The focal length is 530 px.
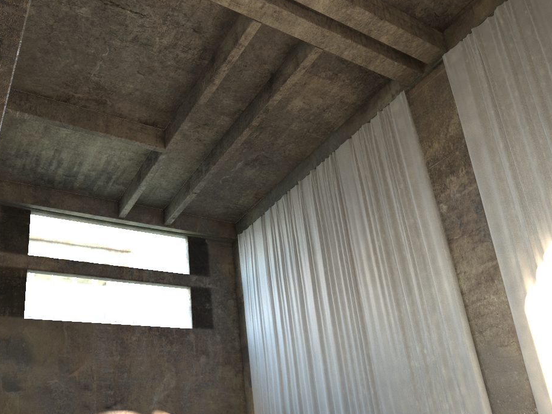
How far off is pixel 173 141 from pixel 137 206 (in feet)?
13.6

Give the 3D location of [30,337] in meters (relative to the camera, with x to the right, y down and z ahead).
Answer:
(-6.26, 3.32, 13.25)

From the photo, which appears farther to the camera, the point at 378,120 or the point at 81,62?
the point at 378,120

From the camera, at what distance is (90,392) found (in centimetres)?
1335

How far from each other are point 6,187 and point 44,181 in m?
0.94

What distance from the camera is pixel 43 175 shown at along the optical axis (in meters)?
14.6

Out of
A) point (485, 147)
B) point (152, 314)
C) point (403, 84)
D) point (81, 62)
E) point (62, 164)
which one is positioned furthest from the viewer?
point (152, 314)

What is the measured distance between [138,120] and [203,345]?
6.84m

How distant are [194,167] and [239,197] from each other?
2.22m

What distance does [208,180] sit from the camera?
48.1 ft

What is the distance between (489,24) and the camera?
411 inches

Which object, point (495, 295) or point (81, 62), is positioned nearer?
point (495, 295)

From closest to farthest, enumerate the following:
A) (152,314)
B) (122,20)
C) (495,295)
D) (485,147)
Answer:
(495,295) → (485,147) → (122,20) → (152,314)

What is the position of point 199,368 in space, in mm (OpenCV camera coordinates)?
(-2290, 4778, 15279)

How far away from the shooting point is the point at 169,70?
11767 mm

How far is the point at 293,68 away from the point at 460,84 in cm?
336

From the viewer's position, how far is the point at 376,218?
1193cm

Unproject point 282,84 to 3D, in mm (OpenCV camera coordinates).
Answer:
(138, -2591, 11788)

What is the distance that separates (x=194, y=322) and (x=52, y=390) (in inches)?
177

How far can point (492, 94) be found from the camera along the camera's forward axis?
396 inches

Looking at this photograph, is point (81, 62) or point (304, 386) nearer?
point (81, 62)

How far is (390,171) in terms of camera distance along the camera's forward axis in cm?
1194

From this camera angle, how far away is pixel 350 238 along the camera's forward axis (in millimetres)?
12620
